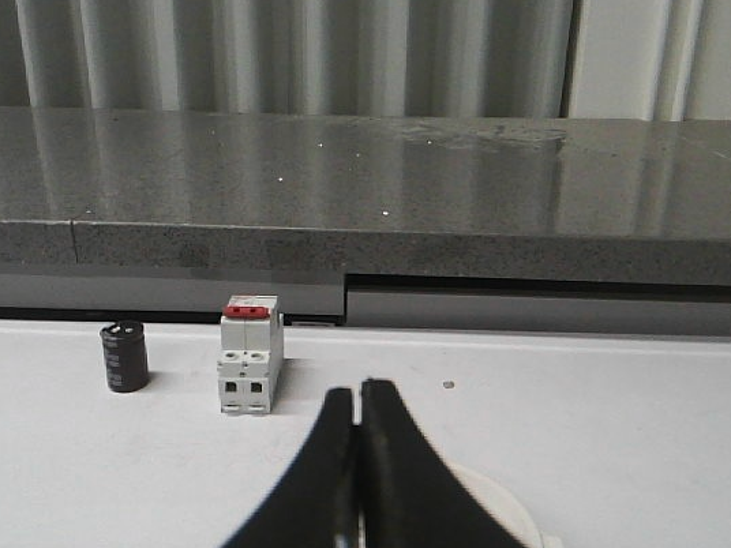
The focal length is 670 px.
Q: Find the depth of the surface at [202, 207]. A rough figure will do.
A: 24 inches
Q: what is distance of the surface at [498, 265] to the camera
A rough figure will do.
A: 22 inches
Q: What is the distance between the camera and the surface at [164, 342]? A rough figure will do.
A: 22 inches
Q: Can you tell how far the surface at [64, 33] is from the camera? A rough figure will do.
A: 44 inches
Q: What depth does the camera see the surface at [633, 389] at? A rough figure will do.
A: 20 inches
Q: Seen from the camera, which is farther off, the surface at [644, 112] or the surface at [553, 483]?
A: the surface at [644, 112]
